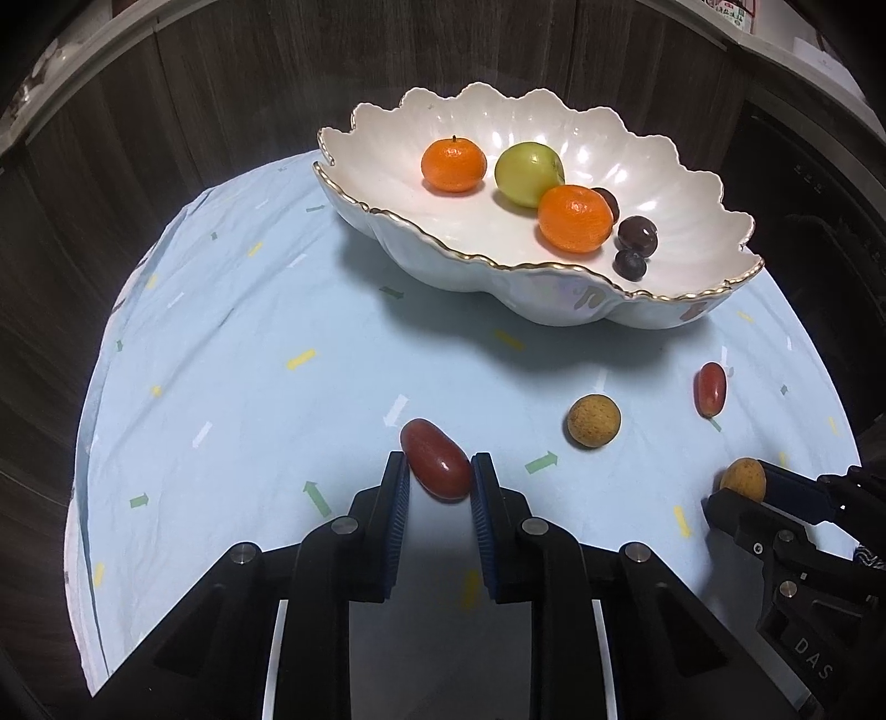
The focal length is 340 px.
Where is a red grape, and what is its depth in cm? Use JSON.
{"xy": [438, 467], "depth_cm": 11.6}
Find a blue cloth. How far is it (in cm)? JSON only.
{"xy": [250, 388], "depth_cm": 14.7}
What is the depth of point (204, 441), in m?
0.131
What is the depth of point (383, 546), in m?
0.071
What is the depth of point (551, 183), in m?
0.185
